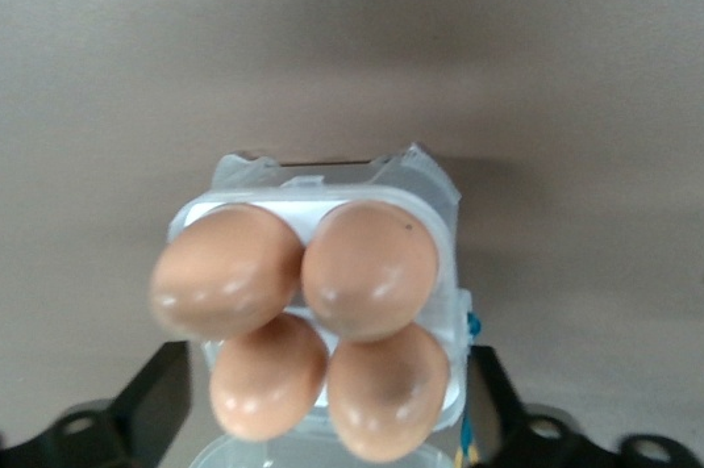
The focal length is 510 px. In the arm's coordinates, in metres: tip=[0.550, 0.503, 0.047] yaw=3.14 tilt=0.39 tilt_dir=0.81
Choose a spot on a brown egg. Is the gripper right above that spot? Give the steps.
Brown egg: at (387, 383)
Going straight down, the gripper lands at: (336, 350)
Gap right in the image ≈ 0.018 m
Gap up in the image ≈ -0.003 m
Image right, in the arm's axes = (cos(yaw), sin(yaw)) = (cos(3.14), sin(3.14)) = (-1.000, 0.002)
Image up, in the arm's axes = (-sin(yaw), cos(yaw)) = (-0.002, -1.000)
Move = gap right * image right + gap up * image up = 0.018 * (-1.000, 0.002) + (-0.003) * (-0.002, -1.000) = (-0.018, 0.003) m
Goal = tip + move = (0.550, 0.503) + (-0.018, 0.003) = (0.532, 0.506) m
Distance to move = sqrt((-0.018)^2 + 0.003^2) = 0.018 m
Lined up (within 0.02 m)? 0.018 < 0.02, so yes
